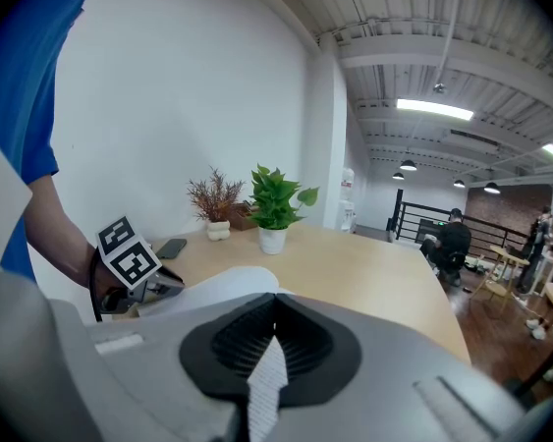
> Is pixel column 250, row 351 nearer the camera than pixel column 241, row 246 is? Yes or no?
yes
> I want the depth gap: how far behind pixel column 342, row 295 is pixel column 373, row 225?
approx. 15.5ft
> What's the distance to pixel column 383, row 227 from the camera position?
approx. 16.0ft
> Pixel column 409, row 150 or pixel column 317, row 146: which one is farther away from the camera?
pixel column 409, row 150
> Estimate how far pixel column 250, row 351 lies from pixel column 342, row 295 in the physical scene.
approx. 1.0ft
